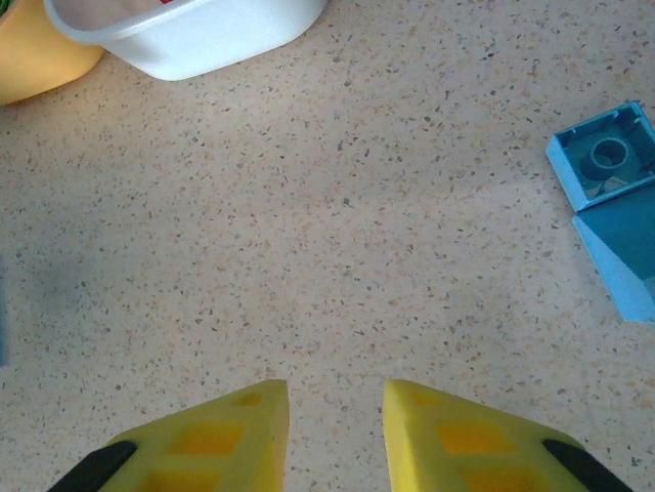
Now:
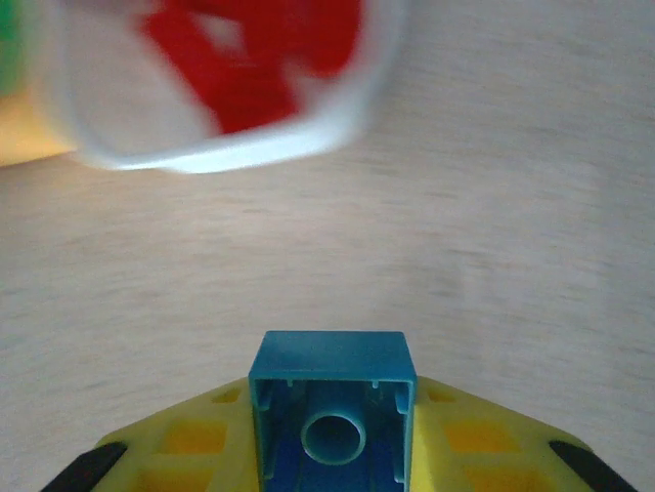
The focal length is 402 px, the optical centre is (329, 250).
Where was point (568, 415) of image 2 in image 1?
[515, 262]
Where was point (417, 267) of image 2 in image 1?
[365, 138]
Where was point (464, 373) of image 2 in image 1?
[411, 232]
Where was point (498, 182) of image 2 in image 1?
[439, 53]
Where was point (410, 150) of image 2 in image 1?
[359, 37]
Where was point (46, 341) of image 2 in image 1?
[44, 250]
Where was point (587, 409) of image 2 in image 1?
[534, 254]
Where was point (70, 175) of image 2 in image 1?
[74, 105]
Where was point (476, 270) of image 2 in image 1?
[420, 133]
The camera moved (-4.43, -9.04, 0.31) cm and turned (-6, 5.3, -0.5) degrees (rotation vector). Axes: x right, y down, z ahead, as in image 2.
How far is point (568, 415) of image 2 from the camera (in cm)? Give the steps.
In image 1: (515, 262)
Lens distortion: small
Without the rotation = (515, 262) rotated by (6, -5.3, 0.5) degrees = (472, 222)
Parallax in y = 222 - 415 = -193 px
Pixels from centre = 222 - 250 = -28 px
Depth = (focal length * move down - pixels from centre * move ahead) / parallax = (402 * (-9.04) - (-28) * 0.31) / (-193) = (-3634.08 - (-8.68)) / (-193) = -3625.4 / (-193) = 18.8 cm
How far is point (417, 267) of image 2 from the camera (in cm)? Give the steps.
In image 1: (365, 138)
Lens distortion: small
Without the rotation = (365, 138) rotated by (6, -5.3, 0.5) degrees = (329, 92)
Parallax in y = 92 - 267 = -175 px
Pixels from centre = 92 - 250 = -158 px
Depth = (focal length * move down - pixels from centre * move ahead) / parallax = (402 * (-9.04) - (-158) * 0.31) / (-175) = (-3634.08 - (-48.98)) / (-175) = -3585.1 / (-175) = 20.5 cm
